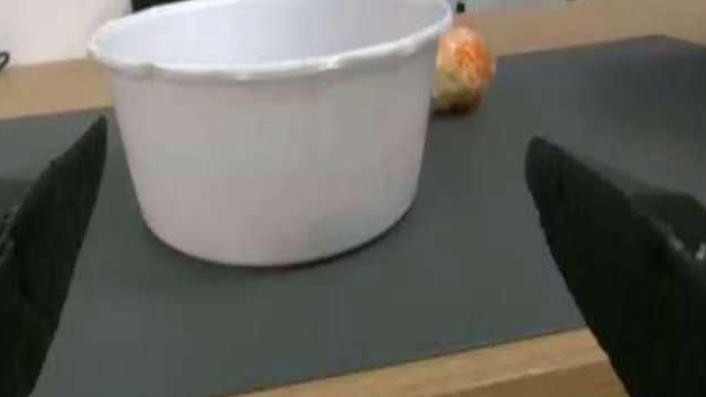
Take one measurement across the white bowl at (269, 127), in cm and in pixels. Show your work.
True size: about 17.5 cm
Edge pixels: (125, 144), (428, 110)
Size in the image = sqrt((428 - 125)^2 + (144 - 110)^2) = 305 px
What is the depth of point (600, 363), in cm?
24.5
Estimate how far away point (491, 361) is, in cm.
24.7
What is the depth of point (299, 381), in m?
0.244
